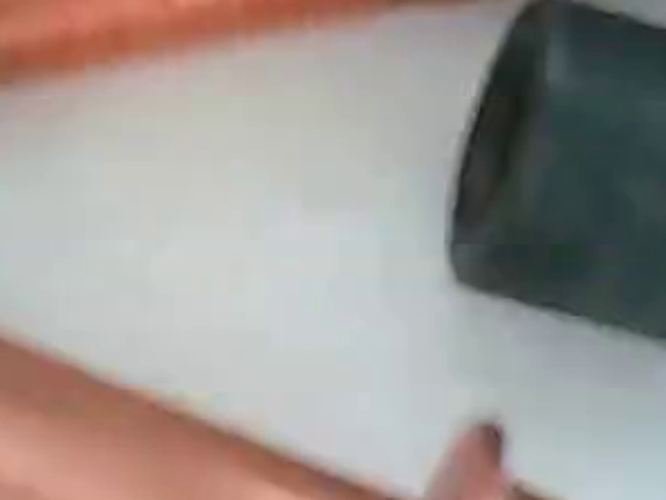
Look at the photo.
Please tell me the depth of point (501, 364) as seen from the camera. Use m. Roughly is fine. Point (501, 364) sits about 0.16 m away.
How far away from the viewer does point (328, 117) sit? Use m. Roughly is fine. The depth is 0.15 m.
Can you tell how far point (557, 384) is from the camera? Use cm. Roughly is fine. 16 cm, roughly.
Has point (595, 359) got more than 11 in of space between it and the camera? no
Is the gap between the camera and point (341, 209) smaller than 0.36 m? yes
